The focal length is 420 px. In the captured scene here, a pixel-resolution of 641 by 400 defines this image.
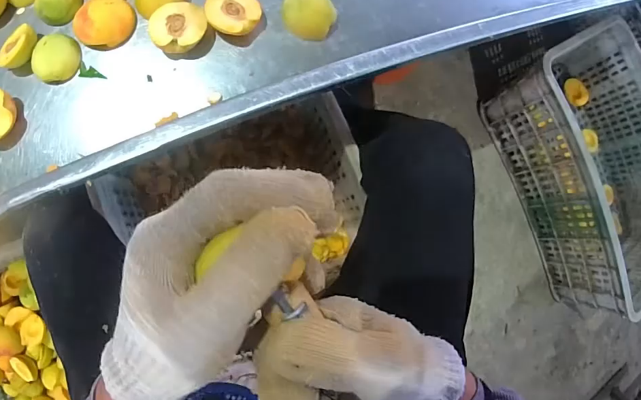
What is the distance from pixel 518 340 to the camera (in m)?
0.843

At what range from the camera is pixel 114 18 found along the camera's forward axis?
1.272 feet

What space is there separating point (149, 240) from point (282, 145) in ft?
1.947

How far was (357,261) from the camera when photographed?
44.2 cm

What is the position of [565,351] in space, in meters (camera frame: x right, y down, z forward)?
(0.615, 0.343, 0.836)

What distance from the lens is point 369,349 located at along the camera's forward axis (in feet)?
0.587

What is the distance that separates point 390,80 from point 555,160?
37.9cm

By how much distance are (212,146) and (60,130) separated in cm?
31.5

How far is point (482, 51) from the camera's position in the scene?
87.9 cm

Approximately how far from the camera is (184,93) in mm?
423

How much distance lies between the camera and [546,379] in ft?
2.712

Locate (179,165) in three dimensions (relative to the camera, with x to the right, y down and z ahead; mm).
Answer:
(-240, -61, 687)

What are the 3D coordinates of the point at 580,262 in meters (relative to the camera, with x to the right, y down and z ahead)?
(0.543, 0.117, 0.730)

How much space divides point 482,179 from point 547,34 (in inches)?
17.59

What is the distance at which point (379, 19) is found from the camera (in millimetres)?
456

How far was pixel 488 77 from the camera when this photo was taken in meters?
0.866
